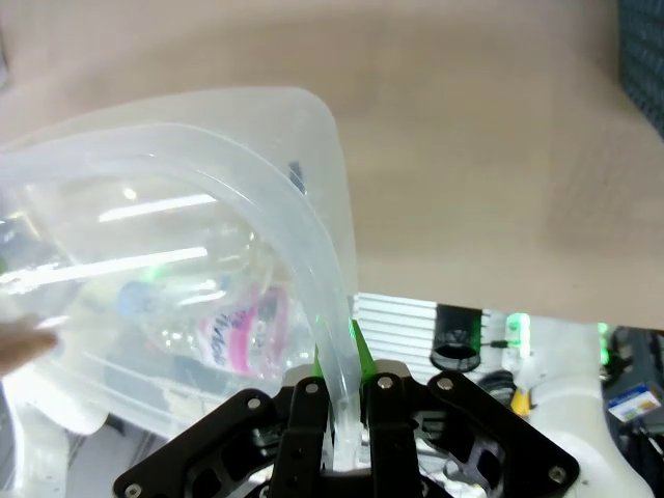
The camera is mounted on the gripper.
> Camera-to-spot at (x=633, y=402) range? Report lengths in m. Just the number.
1.078
> Need depth of the spot at (x=392, y=70) from the camera. Report lengths in m. Just the number.
0.250
> Given 0.6 m, is the spot at (x=435, y=128) nearer the camera than that? Write 1 for yes and 0 for no.
1
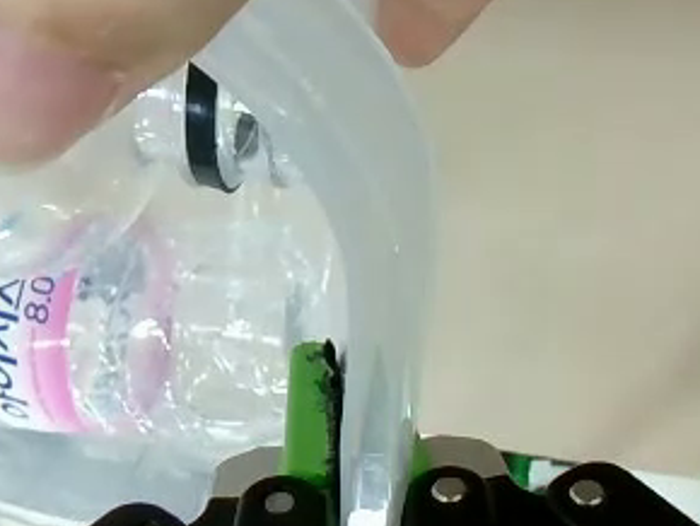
> Camera-to-spot at (x=558, y=351) range? Report lengths in m. Just the number.
0.388
> Need depth of the spot at (x=508, y=155) from the camera. Report lengths in m. Just the number.
0.296
> Given 1 m, is the spot at (x=636, y=428) nearer the camera than that? Write 1 for yes and 0 for no.
1
